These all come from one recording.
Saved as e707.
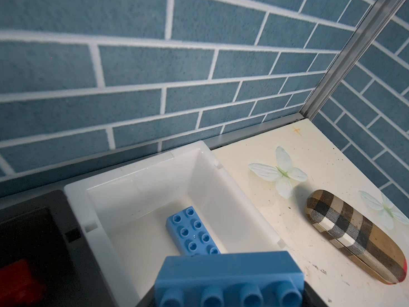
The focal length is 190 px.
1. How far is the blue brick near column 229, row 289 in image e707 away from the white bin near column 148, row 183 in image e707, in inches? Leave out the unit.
5.3
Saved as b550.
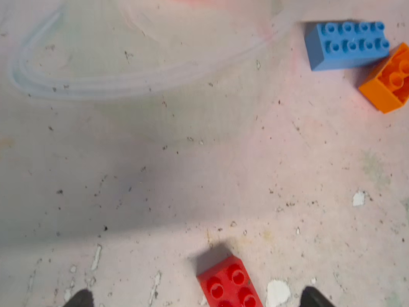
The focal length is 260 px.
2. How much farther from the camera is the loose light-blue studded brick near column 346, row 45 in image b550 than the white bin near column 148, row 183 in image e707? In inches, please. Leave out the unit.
1.6
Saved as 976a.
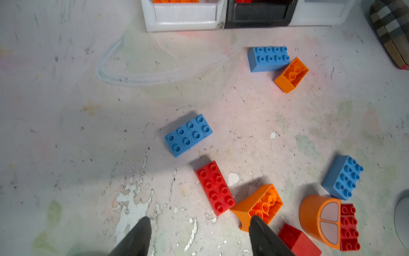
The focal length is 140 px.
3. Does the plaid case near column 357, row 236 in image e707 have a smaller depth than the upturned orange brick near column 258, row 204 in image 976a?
no
